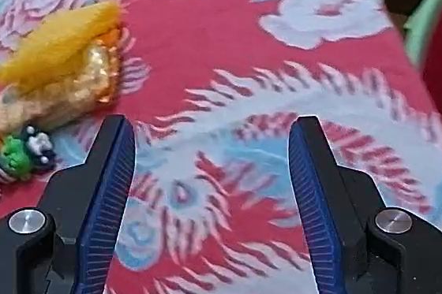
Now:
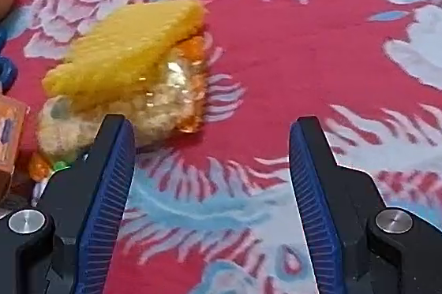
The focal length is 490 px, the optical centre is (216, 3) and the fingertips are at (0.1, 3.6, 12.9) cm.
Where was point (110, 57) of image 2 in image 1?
[45, 49]
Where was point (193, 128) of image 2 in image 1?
[109, 98]
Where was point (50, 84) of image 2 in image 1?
out of view
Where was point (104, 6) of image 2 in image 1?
[48, 18]
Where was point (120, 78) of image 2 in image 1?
[51, 64]
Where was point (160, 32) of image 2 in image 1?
[83, 26]
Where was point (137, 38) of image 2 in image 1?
[67, 33]
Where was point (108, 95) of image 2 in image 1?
[43, 80]
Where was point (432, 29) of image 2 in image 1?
[298, 3]
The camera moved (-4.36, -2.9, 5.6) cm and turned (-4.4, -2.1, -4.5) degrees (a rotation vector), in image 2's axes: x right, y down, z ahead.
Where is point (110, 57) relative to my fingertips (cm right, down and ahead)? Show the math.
Same point in image 1: (45, 49)
Lens distortion: small
Corrected for the turn = (45, 49) rotated by (4.4, 2.1, 4.5) degrees = (64, -2)
Parallax in y = -2 - 57 = -59 px
Pixels from centre = -2 - 3 = -5 px
Depth = (focal length · move down - pixels from centre · move ahead) / parallax = (490 · (-2.9) - (-5) · 5.6) / (-59) = (-1421 - (-28)) / (-59) = -1393 / (-59) = 23.6 cm
Right of the camera = (x - centre x) · depth / focal length = (110 - 216) · 23.6 / 490 = -5.1 cm
Down from the camera = (y - centre y) · depth / focal length = (57 - 3) · 23.6 / 490 = 2.6 cm
Offset = (right, down, depth) - fingertips = (-5.1, 2.6, 23.6) - (0.1, 3.6, 12.9) = (-5.2, -1.0, 10.7) cm
Between the fingers? no
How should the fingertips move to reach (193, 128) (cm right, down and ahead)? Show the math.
Same point in image 1: (109, 98)
Lens distortion: small
Corrected for the turn = (109, 98) rotated by (4.4, 2.1, 4.5) degrees = (123, 51)
Parallax in y = 51 - 128 = -77 px
Pixels from centre = 51 - 3 = 48 px
Depth = (focal length · move down - pixels from centre · move ahead) / parallax = (490 · (-2.9) - 48 · 5.6) / (-77) = (-1421 - 268.8) / (-77) = -1689.8 / (-77) = 21.9 cm
Right of the camera ≈ -1.0 cm
Down from the camera ≈ 5.8 cm
Offset = (right, down, depth) - fingertips = (-1.0, 5.8, 21.9) - (0.1, 3.6, 12.9) = (-1.1, 2.2, 9.0) cm
Between the fingers? no
